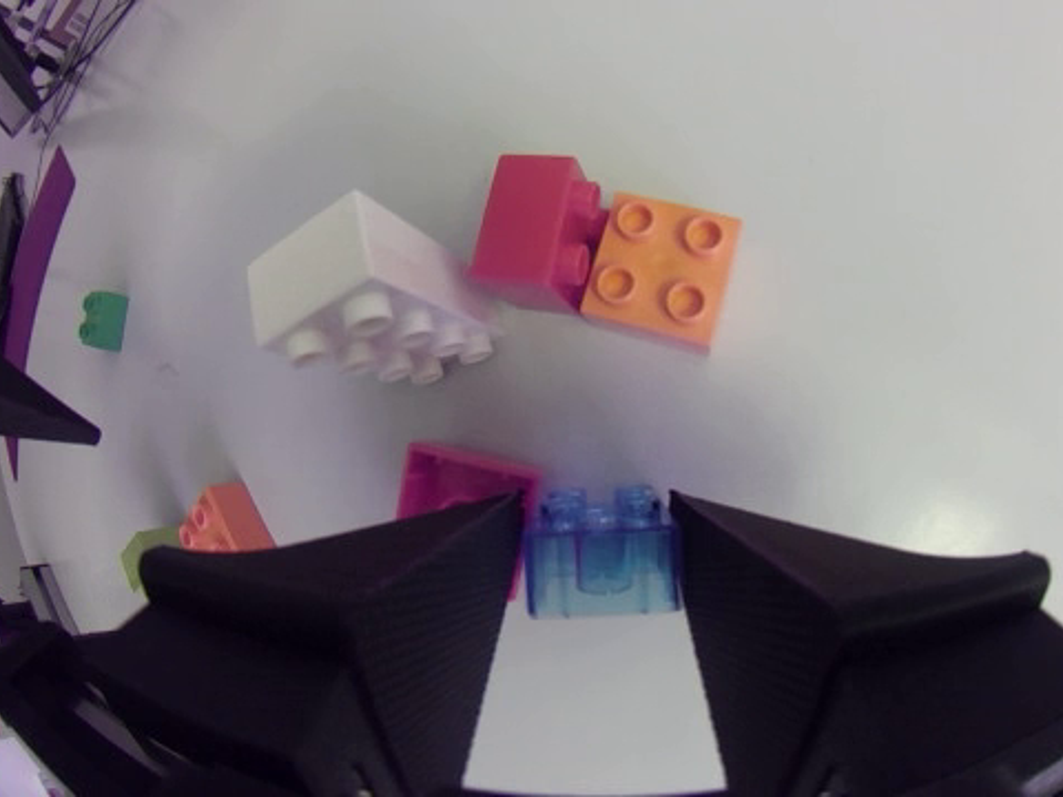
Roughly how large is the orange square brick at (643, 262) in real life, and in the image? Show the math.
Actual size ~ 3.0 cm
Edge pixels: (598, 250), (726, 285)
Size in the image = sqrt((726 - 598)**2 + (285 - 250)**2) = 133 px
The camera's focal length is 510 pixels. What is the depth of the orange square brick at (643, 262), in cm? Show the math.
Depth = focal length * actual size / size in the image = 510 * 3.0 / 133 = 11.5 cm
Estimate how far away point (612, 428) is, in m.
0.129
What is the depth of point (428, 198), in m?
0.146
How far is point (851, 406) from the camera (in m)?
0.118
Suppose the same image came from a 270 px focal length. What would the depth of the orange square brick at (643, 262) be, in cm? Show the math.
Depth = focal length * actual size / size in the image = 270 * 3.0 / 133 = 6.1 cm
